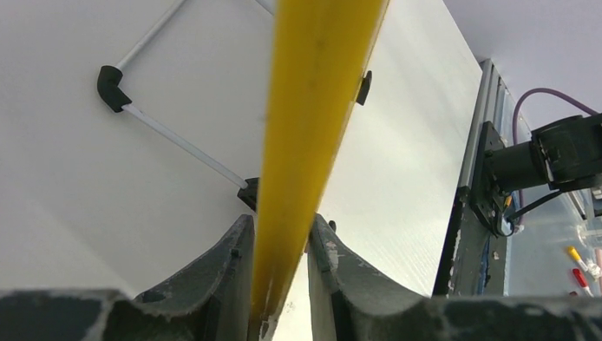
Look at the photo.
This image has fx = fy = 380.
the spot at column 131, row 152 or the spot at column 552, row 75 farther away	The spot at column 552, row 75.
the spot at column 121, row 5 range from camera	0.22 m.
nearer the camera, the spot at column 251, row 148 or the spot at column 175, row 168	The spot at column 175, row 168.
